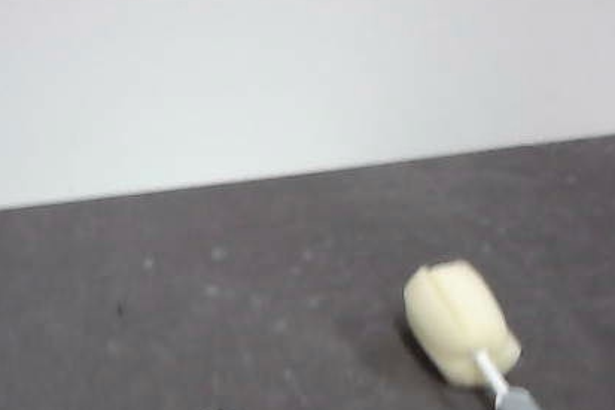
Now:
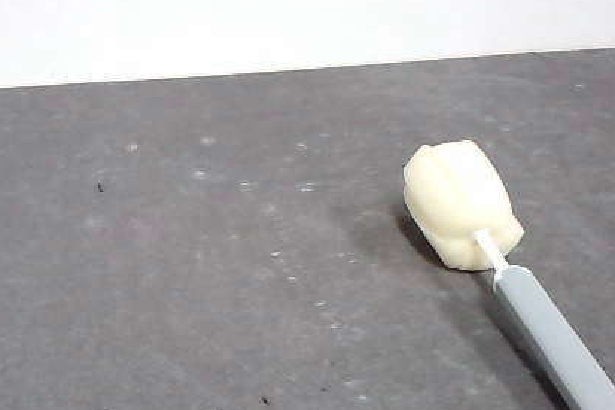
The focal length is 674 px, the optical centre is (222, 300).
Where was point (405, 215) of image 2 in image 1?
[409, 332]
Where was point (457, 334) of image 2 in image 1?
out of view
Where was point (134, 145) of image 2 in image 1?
[150, 262]
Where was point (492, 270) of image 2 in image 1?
[493, 392]
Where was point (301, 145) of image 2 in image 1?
[307, 255]
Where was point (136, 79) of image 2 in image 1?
[149, 191]
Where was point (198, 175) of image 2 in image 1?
[211, 291]
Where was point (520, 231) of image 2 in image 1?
[518, 349]
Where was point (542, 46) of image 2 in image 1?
[533, 140]
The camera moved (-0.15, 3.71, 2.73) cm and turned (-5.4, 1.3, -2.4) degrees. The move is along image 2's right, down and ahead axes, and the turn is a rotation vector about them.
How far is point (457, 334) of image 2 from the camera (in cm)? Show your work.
Same point in image 1: out of view, so can't triangulate
Estimated depth ≈ 34.4 cm
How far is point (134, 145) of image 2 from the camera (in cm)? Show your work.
Same point in image 1: (150, 262)
Lens distortion: small
Corrected for the turn = (150, 262) rotated by (5.4, -1.3, 2.4) degrees = (137, 194)
Shift in y = 194 − 145 = 49 px
Pixels from centre = 194 − 300 = -106 px
Depth = (focal length × move down − pixels from centre × move ahead) / shift = (674 × 3.71 − (-106) × 2.73) / 49 = (2500.54 − (-289.38)) / 49 = 2789.92 / 49 = 56.9 cm
